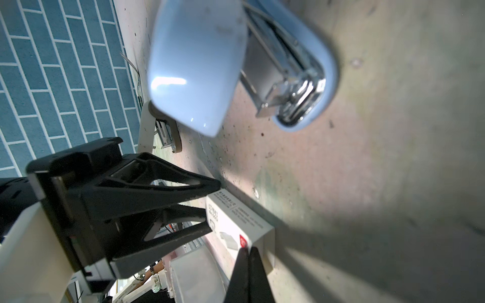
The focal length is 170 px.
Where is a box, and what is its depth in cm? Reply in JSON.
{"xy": [241, 229], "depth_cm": 9.4}
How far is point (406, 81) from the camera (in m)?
0.039
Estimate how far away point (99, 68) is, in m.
0.556
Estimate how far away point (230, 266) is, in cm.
16.9
